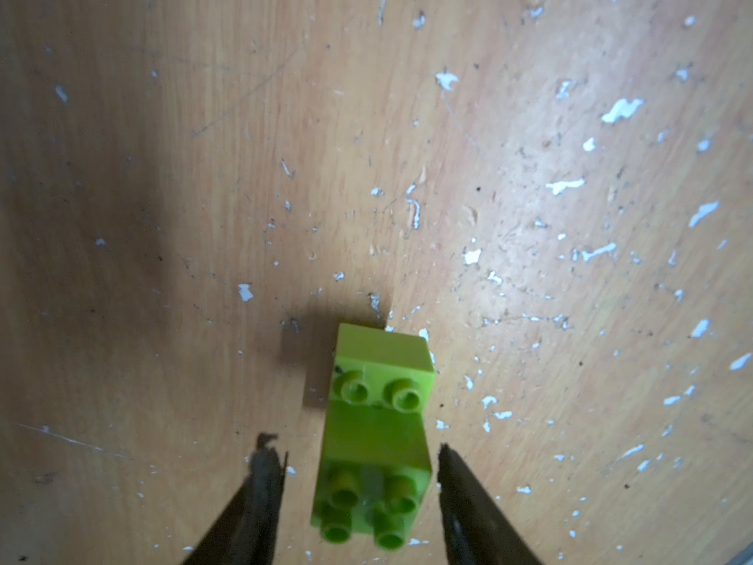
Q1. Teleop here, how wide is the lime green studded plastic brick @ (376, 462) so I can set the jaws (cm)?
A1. Around 3.0 cm, I'd say.

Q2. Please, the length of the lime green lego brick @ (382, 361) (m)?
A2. My estimate is 0.030 m.

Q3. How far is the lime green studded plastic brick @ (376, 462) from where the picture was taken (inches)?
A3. It's about 3.4 in away.

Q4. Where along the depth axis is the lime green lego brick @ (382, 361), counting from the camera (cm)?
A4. That's 9.4 cm.

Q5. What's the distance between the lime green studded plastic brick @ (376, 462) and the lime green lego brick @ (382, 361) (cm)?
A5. Around 2.5 cm, point to point.

